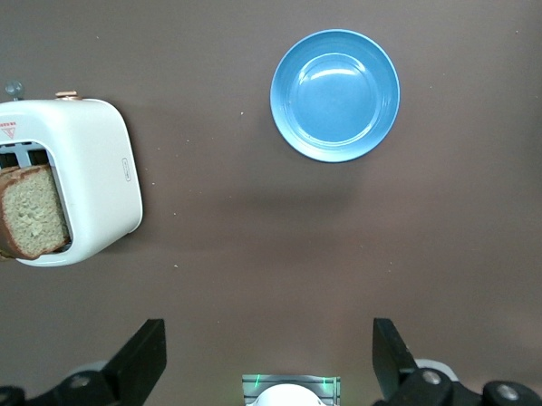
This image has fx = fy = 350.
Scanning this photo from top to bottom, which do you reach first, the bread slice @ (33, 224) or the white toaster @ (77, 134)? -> The white toaster.
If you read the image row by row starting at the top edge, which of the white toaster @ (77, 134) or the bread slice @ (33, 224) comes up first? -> The white toaster.
